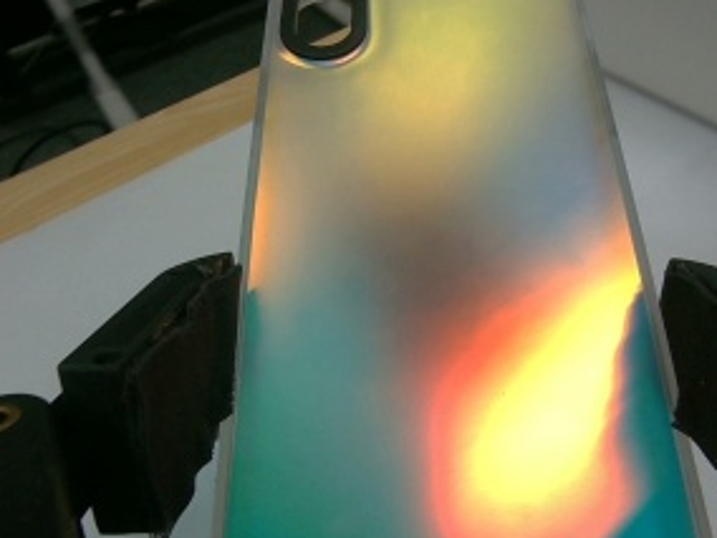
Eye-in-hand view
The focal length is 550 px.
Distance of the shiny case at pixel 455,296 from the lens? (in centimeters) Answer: 9.2
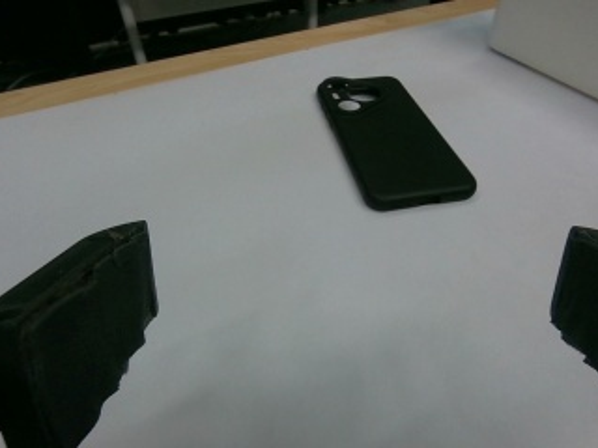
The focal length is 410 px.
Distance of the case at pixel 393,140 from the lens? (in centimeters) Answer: 29.6
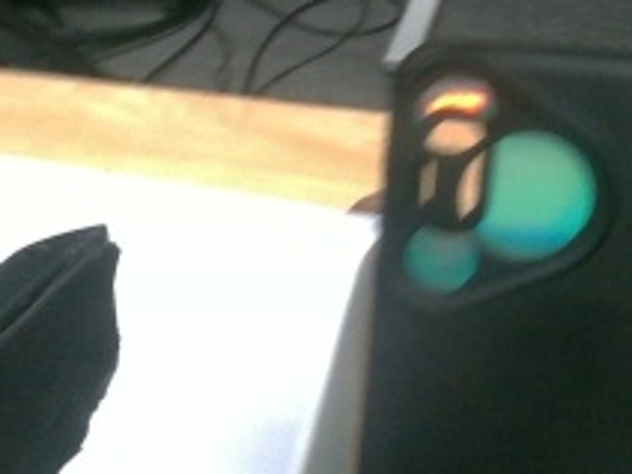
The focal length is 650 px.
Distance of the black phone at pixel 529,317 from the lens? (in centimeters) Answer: 16.1
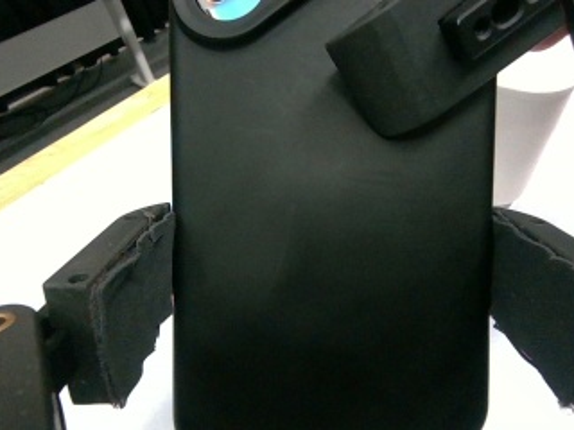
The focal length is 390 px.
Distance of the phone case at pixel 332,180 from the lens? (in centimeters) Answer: 8.1
